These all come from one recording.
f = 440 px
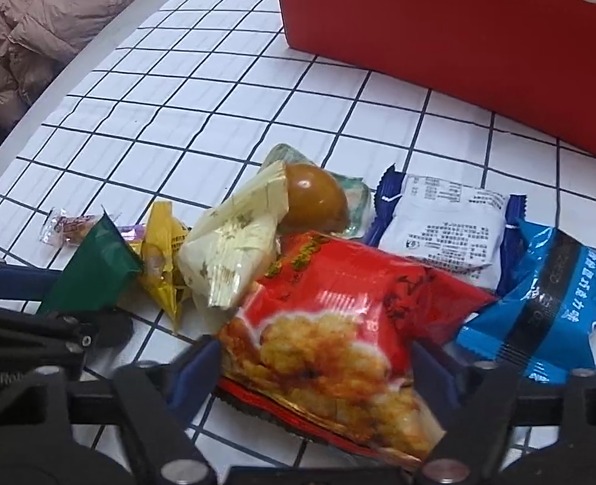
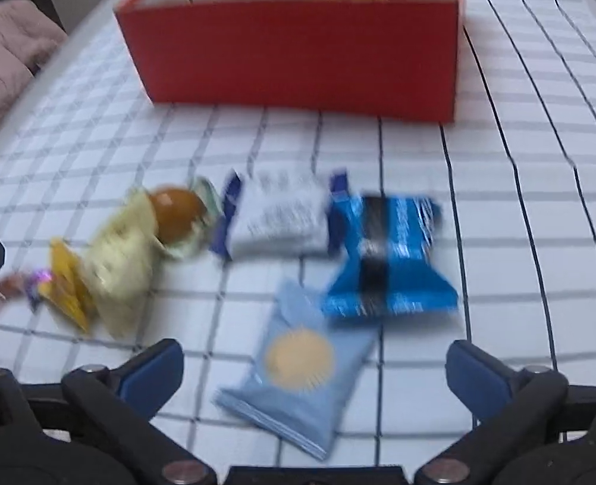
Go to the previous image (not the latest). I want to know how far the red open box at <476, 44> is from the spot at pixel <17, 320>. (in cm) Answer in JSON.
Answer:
{"estimate_cm": 28}
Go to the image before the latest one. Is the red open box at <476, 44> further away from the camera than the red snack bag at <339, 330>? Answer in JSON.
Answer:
{"estimate": true}
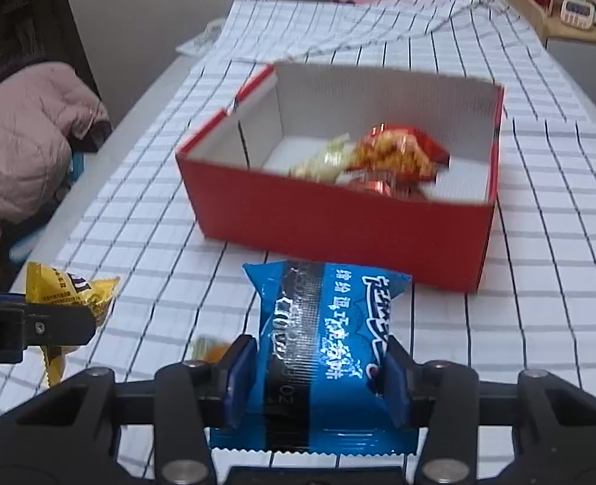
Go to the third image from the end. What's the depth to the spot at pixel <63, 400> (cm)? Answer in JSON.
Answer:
{"estimate_cm": 7}
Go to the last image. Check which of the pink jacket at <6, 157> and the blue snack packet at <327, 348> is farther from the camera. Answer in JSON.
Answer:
{"estimate": "pink jacket"}
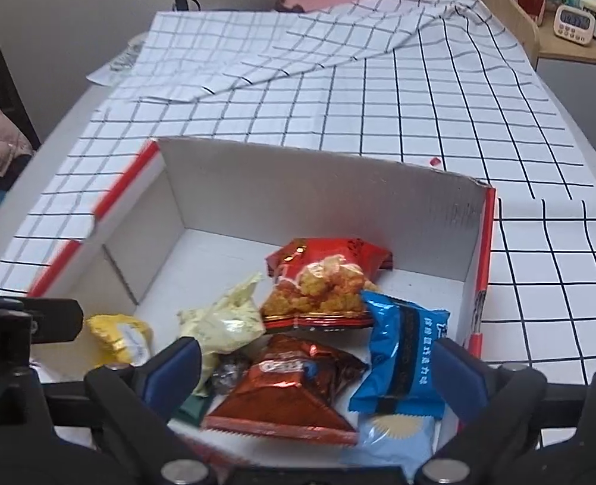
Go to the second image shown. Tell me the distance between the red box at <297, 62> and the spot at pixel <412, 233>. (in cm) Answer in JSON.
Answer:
{"estimate_cm": 17}
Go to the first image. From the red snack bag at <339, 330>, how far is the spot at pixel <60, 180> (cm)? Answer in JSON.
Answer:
{"estimate_cm": 26}
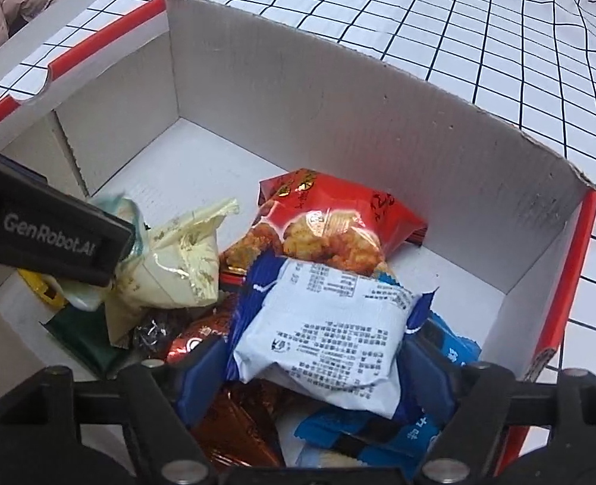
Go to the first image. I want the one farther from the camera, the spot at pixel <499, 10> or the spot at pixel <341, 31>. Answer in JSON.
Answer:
{"estimate": "spot at pixel <341, 31>"}
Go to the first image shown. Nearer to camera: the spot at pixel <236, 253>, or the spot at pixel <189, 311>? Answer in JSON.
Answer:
{"estimate": "spot at pixel <236, 253>"}
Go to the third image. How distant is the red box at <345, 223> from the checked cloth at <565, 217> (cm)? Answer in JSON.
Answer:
{"estimate_cm": 26}
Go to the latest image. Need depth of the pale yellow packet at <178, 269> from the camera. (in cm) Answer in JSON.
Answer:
{"estimate_cm": 19}
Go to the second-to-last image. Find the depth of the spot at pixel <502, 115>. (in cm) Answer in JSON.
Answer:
{"estimate_cm": 54}
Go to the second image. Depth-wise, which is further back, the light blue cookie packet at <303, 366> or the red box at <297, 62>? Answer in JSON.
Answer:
{"estimate": "red box"}
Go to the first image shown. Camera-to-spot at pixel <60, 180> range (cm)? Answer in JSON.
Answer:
{"estimate_cm": 30}
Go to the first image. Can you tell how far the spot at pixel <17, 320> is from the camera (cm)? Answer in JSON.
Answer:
{"estimate_cm": 14}
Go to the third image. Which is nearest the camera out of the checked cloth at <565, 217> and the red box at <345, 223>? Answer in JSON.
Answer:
{"estimate": "red box"}
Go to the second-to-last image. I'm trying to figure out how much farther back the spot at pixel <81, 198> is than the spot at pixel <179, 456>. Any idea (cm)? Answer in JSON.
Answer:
{"estimate_cm": 44}
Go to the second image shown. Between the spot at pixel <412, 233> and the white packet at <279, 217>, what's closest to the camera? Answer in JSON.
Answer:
{"estimate": "spot at pixel <412, 233>"}
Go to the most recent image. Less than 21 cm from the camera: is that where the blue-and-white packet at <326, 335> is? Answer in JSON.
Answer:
{"estimate": true}
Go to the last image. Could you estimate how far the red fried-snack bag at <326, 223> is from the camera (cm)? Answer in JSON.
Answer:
{"estimate_cm": 21}
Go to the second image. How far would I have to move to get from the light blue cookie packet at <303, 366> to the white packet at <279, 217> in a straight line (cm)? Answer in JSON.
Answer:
{"estimate_cm": 10}
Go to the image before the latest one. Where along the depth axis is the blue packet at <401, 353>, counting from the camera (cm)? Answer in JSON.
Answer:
{"estimate_cm": 27}
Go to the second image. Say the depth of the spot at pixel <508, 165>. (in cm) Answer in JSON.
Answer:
{"estimate_cm": 29}
